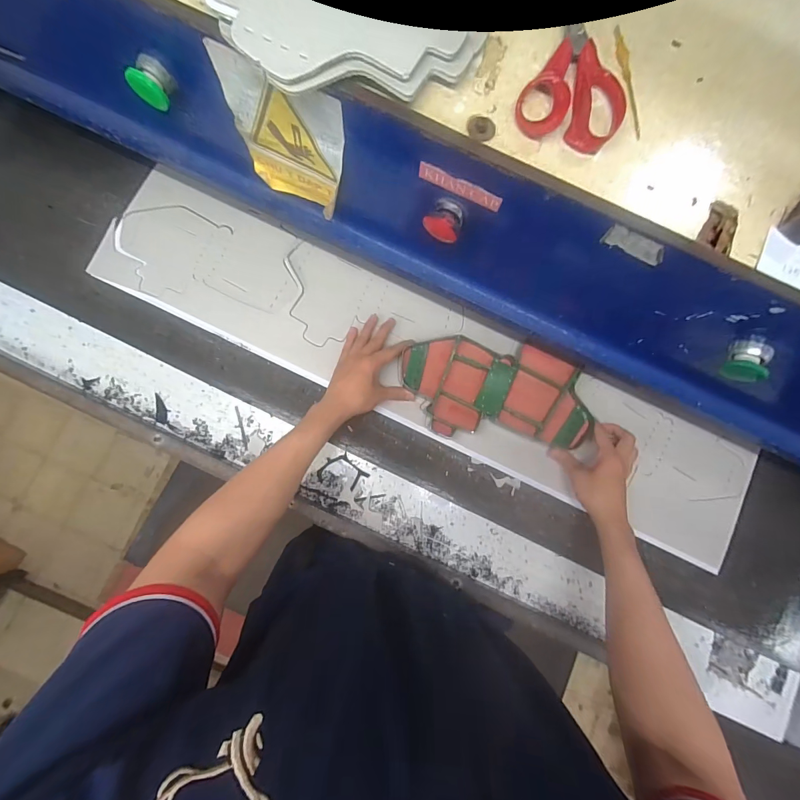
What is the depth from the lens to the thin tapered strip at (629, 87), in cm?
33.1
